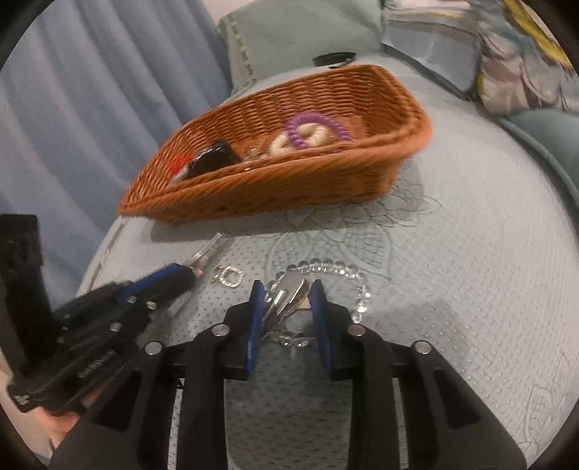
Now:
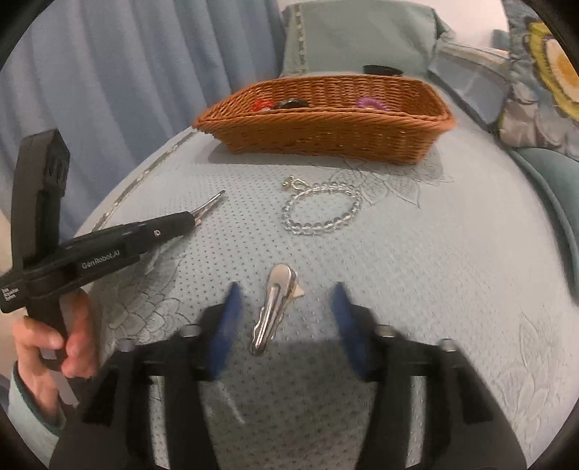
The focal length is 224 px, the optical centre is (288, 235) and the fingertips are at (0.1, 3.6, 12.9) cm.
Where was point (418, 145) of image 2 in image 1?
[377, 178]
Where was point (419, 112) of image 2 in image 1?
[377, 112]
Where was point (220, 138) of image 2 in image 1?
[150, 217]
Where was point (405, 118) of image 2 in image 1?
[344, 156]
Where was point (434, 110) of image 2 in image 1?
[394, 107]
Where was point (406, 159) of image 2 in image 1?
[367, 195]
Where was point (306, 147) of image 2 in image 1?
[238, 209]
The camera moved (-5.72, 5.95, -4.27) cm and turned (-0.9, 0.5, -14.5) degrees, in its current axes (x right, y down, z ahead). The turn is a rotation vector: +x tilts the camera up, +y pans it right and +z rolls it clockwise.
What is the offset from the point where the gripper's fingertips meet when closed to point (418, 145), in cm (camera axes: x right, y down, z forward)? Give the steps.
Same point in image 1: (377, 178)
Lens distortion: too large to triangulate
Estimated depth ≈ 16.8 cm
Right of the camera ≈ 12.0 cm
Down from the camera ≈ -8.2 cm
From the fingertips = (right, down, depth) - fingertips = (12.0, -8.2, 16.8) - (0.1, 3.6, 12.9) = (11.9, -11.8, 3.9) cm
Between the fingers? no
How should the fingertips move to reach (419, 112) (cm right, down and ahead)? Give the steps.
Same point in image 1: (377, 112)
Lens distortion: too large to triangulate
Estimated depth ≈ 21.3 cm
Right of the camera ≈ 16.5 cm
Down from the camera ≈ -15.4 cm
From the fingertips = (right, down, depth) - fingertips = (16.5, -15.4, 21.3) - (0.1, 3.6, 12.9) = (16.4, -19.0, 8.4) cm
Between the fingers? no
